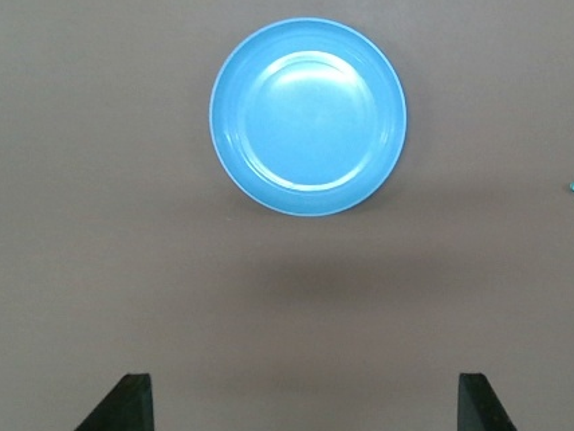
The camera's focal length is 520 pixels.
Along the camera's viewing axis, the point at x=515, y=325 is 22.2 in out.
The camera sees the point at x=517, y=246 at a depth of 21.4 in.
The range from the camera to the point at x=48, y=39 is 21.7 in.
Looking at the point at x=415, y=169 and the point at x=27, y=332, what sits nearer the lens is the point at x=415, y=169.
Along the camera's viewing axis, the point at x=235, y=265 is 23.0 in out.
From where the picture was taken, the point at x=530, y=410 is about 23.0 in away.
